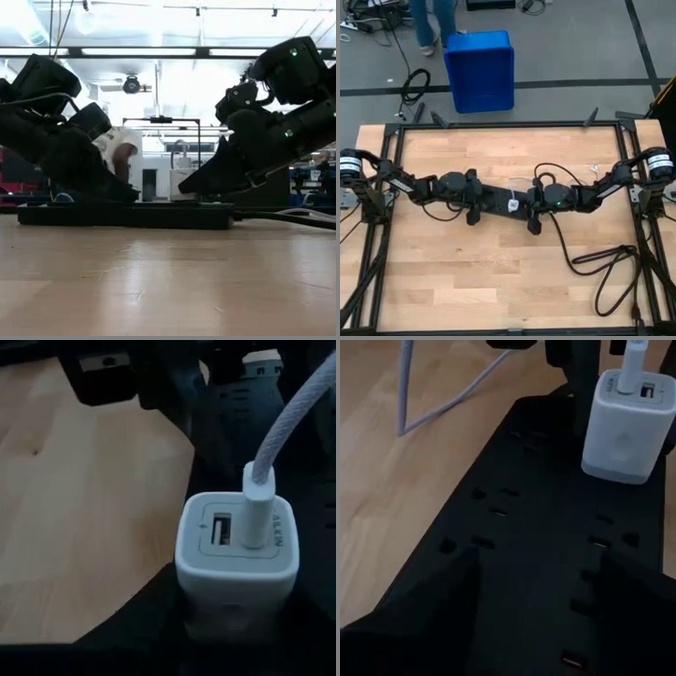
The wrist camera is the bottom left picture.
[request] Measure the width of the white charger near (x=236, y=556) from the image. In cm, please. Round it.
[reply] 3 cm
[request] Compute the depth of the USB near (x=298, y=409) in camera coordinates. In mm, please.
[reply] 80 mm
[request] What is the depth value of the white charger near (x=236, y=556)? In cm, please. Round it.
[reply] 8 cm
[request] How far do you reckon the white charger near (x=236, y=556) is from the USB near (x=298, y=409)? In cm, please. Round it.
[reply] 4 cm
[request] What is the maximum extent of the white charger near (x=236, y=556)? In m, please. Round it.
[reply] 0.05 m
